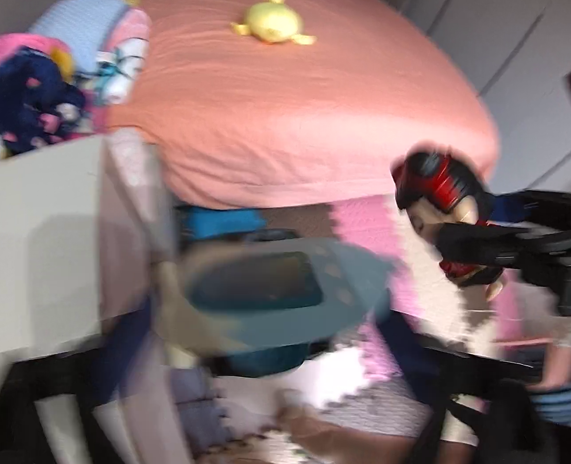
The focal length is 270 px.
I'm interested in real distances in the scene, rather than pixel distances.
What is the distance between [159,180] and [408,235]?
0.946m

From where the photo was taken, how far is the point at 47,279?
0.115m

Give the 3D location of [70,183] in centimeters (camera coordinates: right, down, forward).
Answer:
(-14.1, -3.2, 13.7)

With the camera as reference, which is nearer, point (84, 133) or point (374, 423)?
point (84, 133)

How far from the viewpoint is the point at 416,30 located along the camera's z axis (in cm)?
110.5

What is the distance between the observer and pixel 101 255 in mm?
135

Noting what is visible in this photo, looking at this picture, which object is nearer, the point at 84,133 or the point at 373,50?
the point at 84,133

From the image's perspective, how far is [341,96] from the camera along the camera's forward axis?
0.609 meters

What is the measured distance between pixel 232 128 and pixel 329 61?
397mm

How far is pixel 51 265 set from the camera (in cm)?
11.8

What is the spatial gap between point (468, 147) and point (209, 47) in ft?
2.995

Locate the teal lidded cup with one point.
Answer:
(262, 294)

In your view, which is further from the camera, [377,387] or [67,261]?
[377,387]

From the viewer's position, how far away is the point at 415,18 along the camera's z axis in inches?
60.91

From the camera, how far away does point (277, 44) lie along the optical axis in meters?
0.673

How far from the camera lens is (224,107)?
522mm

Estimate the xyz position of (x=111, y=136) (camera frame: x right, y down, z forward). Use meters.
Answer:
(-0.333, -0.185, 0.426)

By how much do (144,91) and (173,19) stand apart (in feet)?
1.401
